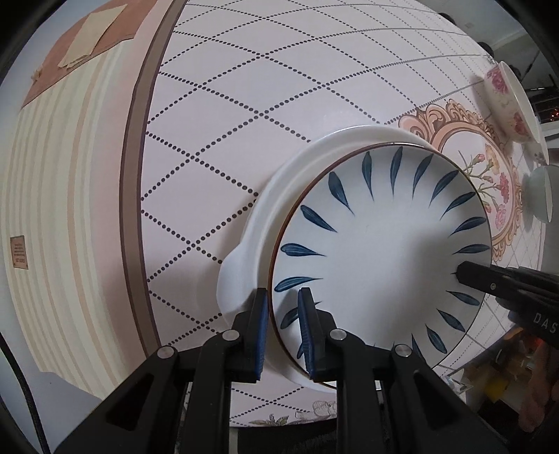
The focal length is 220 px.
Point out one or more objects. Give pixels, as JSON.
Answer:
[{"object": "small pale bowl", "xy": [542, 196]}]

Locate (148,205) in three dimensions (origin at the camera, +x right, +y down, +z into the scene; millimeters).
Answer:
(-105, -25, 146)

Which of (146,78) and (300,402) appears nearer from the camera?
(146,78)

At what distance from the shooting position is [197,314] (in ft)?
0.519

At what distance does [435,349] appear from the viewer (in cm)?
12.3

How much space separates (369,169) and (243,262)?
0.091 metres

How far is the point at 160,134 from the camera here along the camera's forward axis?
5.53 inches

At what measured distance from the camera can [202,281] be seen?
15.6 cm

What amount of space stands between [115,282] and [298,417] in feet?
0.784

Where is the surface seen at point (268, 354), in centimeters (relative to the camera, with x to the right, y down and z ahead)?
(-0.7, 7.0, 11.5)

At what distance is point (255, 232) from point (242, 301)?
0.039 m

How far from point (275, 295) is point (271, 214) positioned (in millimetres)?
45

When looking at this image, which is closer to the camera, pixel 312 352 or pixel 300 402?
pixel 312 352

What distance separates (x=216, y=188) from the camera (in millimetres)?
150

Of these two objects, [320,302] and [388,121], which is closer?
[320,302]

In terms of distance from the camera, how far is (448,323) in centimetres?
12.9

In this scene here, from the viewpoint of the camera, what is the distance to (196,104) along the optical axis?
0.141m

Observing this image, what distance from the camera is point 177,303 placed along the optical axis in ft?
0.511
